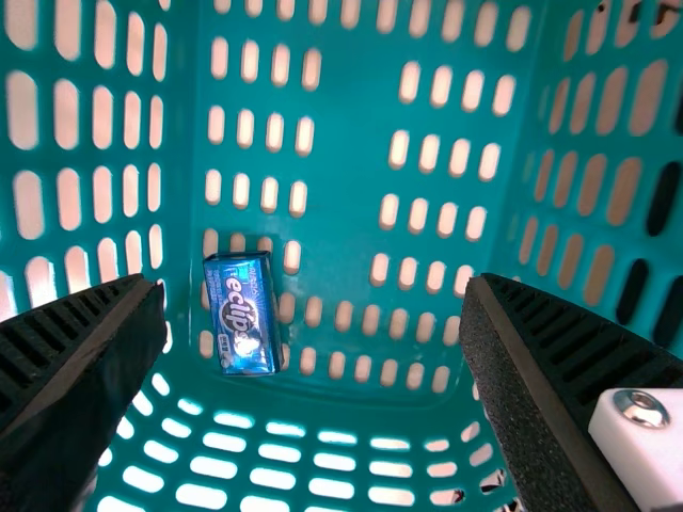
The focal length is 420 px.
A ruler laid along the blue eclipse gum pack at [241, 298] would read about 79 mm.
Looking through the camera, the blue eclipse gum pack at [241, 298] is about 254 mm away.
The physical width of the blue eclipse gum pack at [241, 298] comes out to 40 mm.
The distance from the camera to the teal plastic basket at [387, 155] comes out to 247 mm.
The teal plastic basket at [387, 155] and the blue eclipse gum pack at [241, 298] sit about 123 mm from each other.
